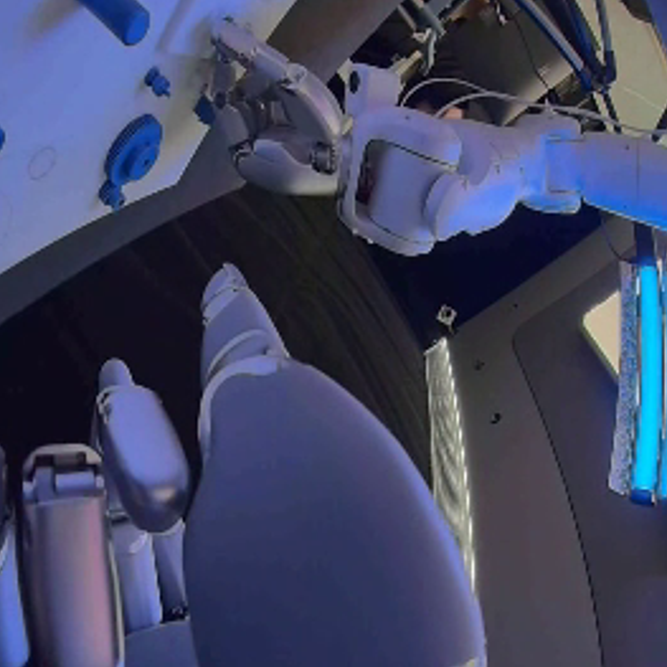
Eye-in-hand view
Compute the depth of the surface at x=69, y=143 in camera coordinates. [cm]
17.9
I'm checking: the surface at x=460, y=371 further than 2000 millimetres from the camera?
yep
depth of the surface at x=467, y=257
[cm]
275.6
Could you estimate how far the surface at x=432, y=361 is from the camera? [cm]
278.0
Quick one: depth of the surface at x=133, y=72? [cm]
19.3
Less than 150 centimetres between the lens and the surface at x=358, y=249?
nope
